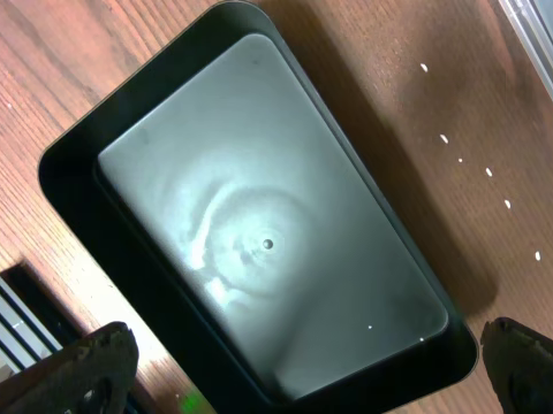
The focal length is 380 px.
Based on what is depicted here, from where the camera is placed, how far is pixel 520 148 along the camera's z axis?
0.226 meters

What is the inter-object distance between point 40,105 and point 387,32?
0.253m

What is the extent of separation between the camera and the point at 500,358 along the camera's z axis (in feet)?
0.264

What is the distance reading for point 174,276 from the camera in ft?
0.985

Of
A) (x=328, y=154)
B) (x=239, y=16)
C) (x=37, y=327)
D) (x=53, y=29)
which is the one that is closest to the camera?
(x=239, y=16)

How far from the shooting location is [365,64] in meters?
0.234

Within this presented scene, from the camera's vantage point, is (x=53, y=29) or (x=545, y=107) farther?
(x=53, y=29)

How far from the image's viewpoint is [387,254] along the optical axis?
25.8 centimetres

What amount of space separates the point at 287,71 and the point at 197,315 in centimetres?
19.7

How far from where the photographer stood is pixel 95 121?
0.805 feet

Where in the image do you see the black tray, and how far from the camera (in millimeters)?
(336, 207), 258 millimeters

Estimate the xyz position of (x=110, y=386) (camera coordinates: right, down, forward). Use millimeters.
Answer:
(-39, 43, 91)

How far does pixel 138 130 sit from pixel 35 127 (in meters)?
0.086

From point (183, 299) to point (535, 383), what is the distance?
266 millimetres

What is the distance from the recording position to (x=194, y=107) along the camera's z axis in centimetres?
26.2

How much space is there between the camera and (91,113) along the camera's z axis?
9.28 inches

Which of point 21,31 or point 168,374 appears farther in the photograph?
point 168,374

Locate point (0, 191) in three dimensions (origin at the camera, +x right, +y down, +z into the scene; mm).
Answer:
(-222, -12, 317)
